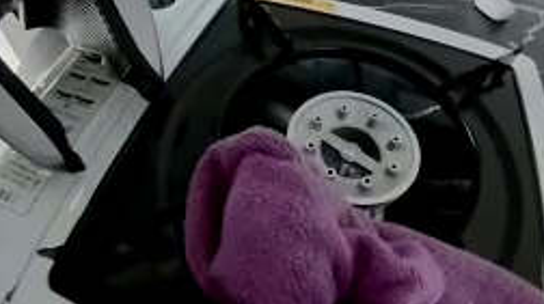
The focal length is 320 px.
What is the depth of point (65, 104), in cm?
16.4
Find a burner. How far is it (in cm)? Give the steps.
Location: (352, 141)
Edges: (316, 97), (407, 189)
Apparent size = √((407 - 316)² + (189 - 97)²) = 129 px
Actual size ≈ 6.8 cm
Distance from the camera = focal length · actual size / apparent size = 320 · 6.8 / 129 = 16.9 cm
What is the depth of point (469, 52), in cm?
20.6
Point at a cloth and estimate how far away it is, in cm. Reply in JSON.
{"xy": [277, 227], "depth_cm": 9.4}
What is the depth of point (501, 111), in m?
0.176
